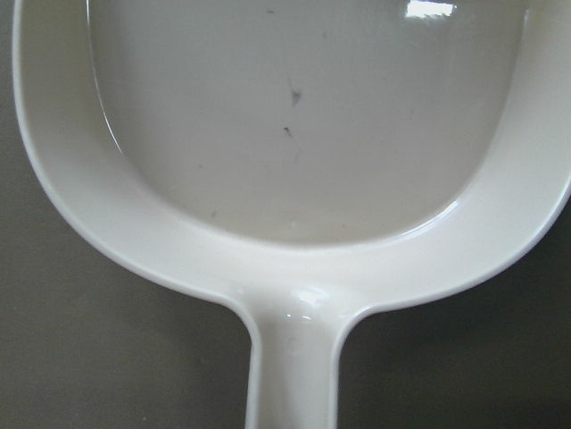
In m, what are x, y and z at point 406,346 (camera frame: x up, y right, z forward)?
(-0.064, 0.060, 0.207)

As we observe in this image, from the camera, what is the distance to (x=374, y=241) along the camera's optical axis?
203 millimetres

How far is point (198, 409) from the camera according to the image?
0.664ft

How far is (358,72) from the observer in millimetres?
200

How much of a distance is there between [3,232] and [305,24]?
174 millimetres

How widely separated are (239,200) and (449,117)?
0.11 metres

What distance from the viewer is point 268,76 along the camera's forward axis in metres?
0.20

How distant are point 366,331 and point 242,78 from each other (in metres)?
0.14

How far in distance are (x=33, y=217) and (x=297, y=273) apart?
0.417 ft

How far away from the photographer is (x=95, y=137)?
0.19 m

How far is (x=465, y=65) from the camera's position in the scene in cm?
20.3

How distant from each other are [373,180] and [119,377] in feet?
0.51

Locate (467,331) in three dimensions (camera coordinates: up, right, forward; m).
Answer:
(-0.057, 0.091, 0.208)

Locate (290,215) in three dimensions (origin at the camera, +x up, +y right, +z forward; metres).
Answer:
(0.001, 0.002, 0.201)

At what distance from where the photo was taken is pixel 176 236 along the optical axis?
0.19 m

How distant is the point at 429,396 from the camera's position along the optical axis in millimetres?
208

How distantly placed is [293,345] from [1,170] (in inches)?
6.20

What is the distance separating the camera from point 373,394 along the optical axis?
20.7 cm
